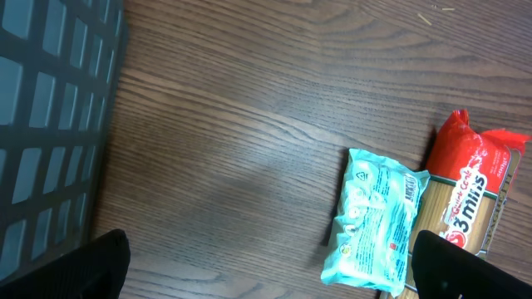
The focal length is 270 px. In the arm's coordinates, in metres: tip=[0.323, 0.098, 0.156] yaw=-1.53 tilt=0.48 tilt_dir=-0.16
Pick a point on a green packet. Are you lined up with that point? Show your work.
Green packet: at (383, 188)
Where the gripper would land: (247, 186)
Gap right in the image ≈ 0.125 m
Gap up in the image ≈ 0.002 m
Image right, in the arm's axes = (cos(yaw), sin(yaw)) = (cos(-1.53), sin(-1.53)) = (0.041, -0.999)
Image up, in the arm's axes = (-sin(yaw), cos(yaw)) = (0.999, 0.041)
Move = gap right × image right + gap up × image up = 0.125 × (0.041, -0.999) + 0.002 × (0.999, 0.041) = (0.007, -0.125) m
Goal = tip + move = (0.323, 0.098) + (0.007, -0.125) = (0.330, -0.027) m
Distance to move = √(0.007² + (-0.125)²) = 0.125 m
Lined up (within 0.02 m)? 0.125 ≥ 0.02, so no
